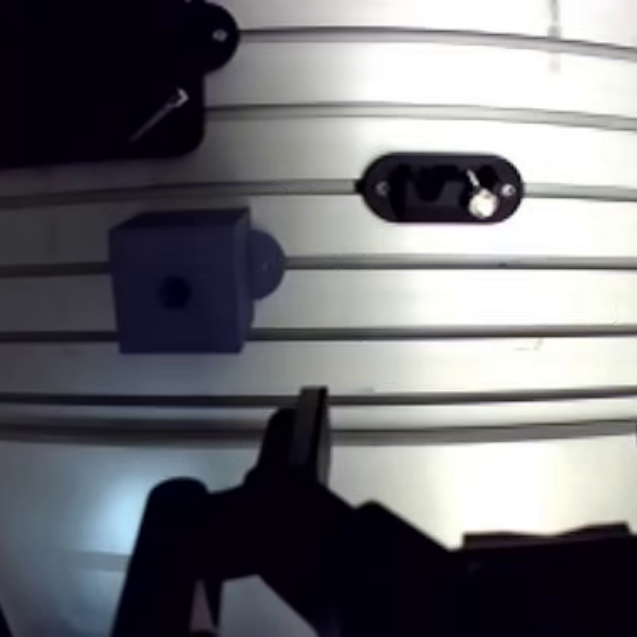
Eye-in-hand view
<question>How much distance separates the camera from the small black oval holder?</question>
<answer>0.403 meters</answer>
<question>What's the real length of the small black oval holder, longest dimension?</question>
<answer>0.109 meters</answer>
<question>How wide does the small black oval holder measure?</question>
<answer>0.045 meters</answer>
<question>Estimate the camera's range to the bench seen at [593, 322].</question>
<answer>0.456 meters</answer>
<question>Determine the distance from the bench to the small black oval holder seen at [405, 183].</question>
<answer>0.173 meters</answer>
